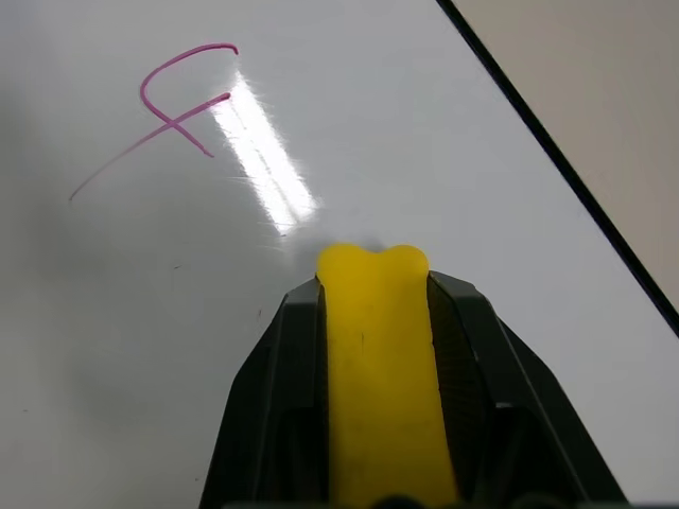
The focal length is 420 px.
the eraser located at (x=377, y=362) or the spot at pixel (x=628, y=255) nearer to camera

The eraser located at (x=377, y=362).

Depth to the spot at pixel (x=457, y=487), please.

Around 7.1 cm.

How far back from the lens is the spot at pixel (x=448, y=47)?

Around 14.2 cm.

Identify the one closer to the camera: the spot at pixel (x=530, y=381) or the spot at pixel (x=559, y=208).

The spot at pixel (x=530, y=381).

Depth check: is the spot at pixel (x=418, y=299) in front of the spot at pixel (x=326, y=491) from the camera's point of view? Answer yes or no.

No.

